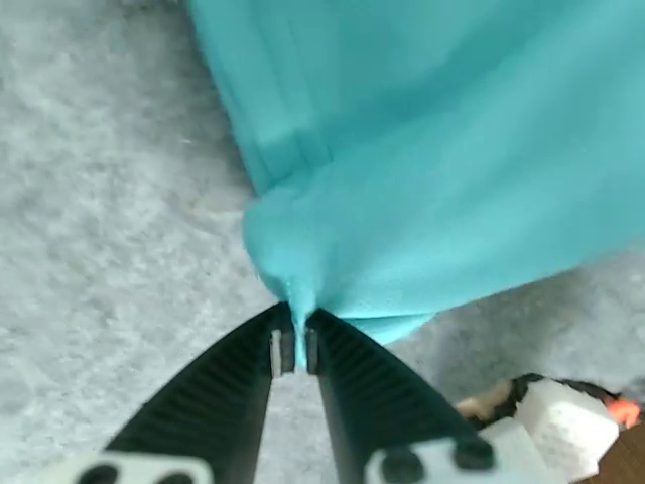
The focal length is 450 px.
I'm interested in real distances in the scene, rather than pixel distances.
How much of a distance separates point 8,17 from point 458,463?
0.422ft

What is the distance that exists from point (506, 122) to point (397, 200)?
0.037 meters

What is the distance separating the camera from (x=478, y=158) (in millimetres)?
131

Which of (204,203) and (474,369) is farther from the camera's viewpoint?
(474,369)

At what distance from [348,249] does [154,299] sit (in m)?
0.067

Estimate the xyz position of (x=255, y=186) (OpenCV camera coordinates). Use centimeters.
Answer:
(-1.9, -1.6, 13.1)

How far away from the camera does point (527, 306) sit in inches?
7.21

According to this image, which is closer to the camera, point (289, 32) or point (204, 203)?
point (289, 32)

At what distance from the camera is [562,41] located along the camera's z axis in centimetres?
12.4

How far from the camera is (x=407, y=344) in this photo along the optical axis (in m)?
0.183

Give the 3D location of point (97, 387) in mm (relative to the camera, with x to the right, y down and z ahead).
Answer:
(-82, 53, 169)

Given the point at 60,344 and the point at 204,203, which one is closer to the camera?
the point at 204,203

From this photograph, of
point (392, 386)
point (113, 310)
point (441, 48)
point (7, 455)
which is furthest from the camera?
point (7, 455)

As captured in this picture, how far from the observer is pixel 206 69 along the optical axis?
4.47 inches

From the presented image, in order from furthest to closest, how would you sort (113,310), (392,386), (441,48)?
(113,310), (441,48), (392,386)

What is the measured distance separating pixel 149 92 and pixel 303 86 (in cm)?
3.9

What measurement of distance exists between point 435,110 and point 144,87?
76mm

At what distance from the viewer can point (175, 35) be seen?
10.8 cm

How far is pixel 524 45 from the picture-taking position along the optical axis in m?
0.123

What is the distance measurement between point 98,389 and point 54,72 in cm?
11.5

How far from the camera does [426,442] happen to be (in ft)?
0.266

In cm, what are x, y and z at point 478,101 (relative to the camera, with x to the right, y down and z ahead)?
(4.3, -3.9, 12.5)

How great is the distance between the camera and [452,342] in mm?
187
